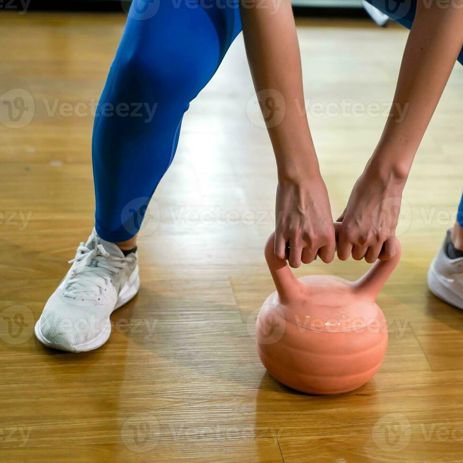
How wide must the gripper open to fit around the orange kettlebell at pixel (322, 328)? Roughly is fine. About 0.2 m across.
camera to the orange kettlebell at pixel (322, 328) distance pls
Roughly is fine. 1.5 m, roughly.
